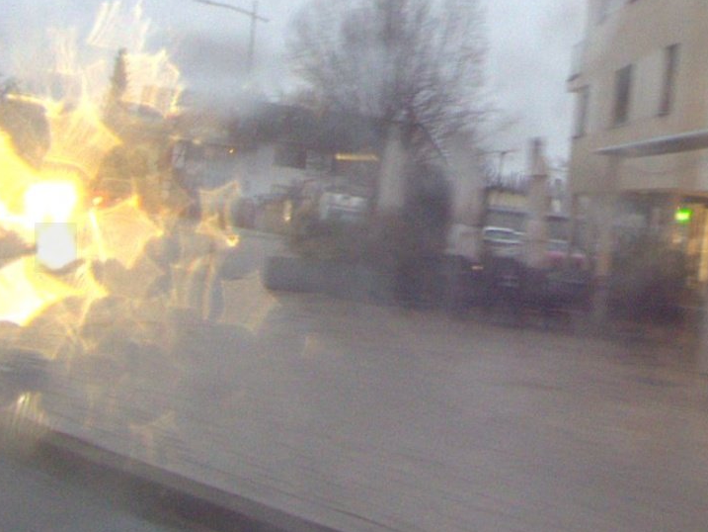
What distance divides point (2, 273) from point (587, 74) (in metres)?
18.2

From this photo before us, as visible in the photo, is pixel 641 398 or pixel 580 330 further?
pixel 580 330

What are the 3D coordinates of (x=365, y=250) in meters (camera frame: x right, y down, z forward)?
(0.25, -0.25, 16.64)

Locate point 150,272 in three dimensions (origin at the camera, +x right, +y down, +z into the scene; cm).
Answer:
(-394, 10, 2007)

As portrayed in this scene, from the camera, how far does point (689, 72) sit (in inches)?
782

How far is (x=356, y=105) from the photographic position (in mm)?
21566

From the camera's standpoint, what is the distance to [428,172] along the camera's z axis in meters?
22.0

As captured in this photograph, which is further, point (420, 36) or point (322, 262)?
point (420, 36)

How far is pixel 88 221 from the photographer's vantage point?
48948 mm

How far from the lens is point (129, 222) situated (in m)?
49.3

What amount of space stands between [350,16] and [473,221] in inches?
306

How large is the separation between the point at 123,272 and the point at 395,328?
7.83m

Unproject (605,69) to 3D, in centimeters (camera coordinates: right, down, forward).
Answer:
(716, -534, 2678)

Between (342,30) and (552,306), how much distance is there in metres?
10.00

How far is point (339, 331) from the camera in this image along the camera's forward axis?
11829 millimetres

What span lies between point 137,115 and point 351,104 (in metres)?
59.5

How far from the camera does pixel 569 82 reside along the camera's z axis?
106 ft

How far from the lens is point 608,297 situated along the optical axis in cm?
1648

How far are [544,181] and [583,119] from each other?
15.8 meters

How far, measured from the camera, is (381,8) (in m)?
22.0

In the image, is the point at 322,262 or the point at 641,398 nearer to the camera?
the point at 641,398

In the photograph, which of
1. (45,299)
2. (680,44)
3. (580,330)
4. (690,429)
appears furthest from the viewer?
(680,44)

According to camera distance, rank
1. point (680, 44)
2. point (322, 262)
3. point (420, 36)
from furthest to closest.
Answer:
point (420, 36)
point (680, 44)
point (322, 262)
